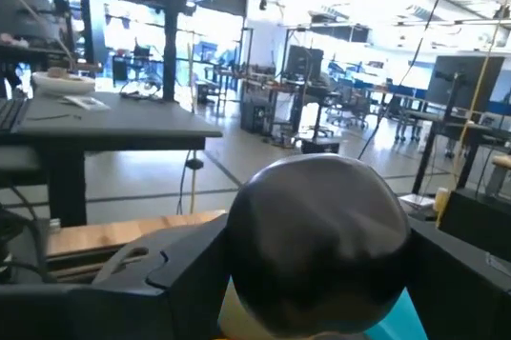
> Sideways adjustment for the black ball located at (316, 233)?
4 millimetres left
